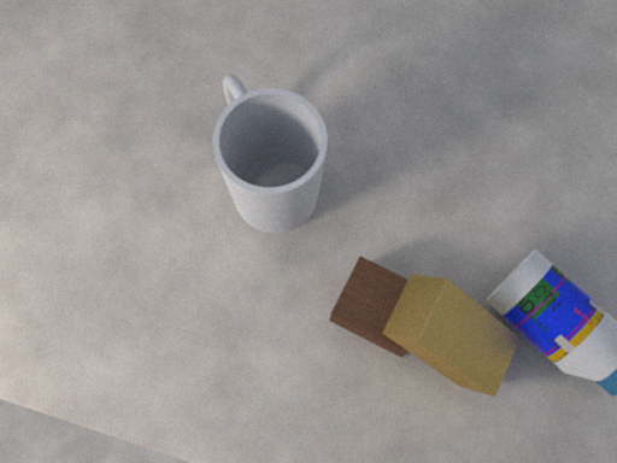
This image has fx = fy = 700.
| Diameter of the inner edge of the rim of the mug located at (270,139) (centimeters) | 6.5 |
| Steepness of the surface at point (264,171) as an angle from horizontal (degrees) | 0 |
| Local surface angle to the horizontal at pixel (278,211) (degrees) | 87 |
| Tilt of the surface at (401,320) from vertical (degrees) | 37 |
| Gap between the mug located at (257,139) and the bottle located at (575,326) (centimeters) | 14.2 |
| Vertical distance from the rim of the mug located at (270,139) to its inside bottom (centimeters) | 9.7 |
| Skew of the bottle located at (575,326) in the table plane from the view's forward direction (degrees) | 46 |
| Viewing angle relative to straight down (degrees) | 17 |
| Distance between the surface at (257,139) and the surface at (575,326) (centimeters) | 25.6 |
